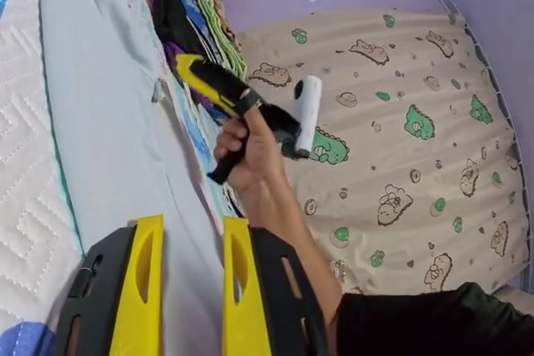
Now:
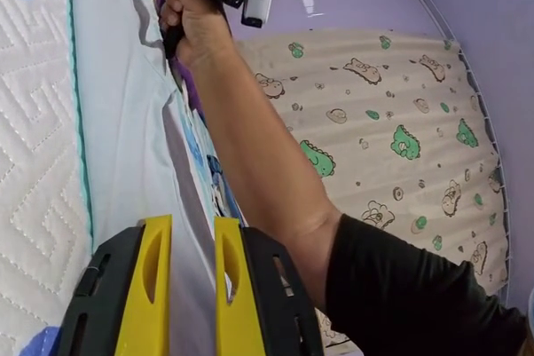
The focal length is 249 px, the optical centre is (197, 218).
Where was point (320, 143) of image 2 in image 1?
[332, 128]
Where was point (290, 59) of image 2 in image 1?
[294, 46]
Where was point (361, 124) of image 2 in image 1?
[372, 107]
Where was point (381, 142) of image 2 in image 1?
[394, 123]
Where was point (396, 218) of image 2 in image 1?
[414, 202]
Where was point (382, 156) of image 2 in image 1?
[396, 138]
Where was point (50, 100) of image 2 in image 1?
[21, 112]
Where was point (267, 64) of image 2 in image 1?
[271, 52]
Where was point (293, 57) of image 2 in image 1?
[297, 43]
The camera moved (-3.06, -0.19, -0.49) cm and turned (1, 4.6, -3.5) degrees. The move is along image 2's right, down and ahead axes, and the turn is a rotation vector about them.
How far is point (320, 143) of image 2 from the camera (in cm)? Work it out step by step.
Same point in image 1: (332, 128)
Lens distortion: too large to triangulate
Depth ≈ 141.6 cm
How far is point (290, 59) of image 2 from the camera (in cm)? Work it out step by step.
Same point in image 1: (294, 46)
Lens distortion: too large to triangulate
Depth ≈ 144.7 cm
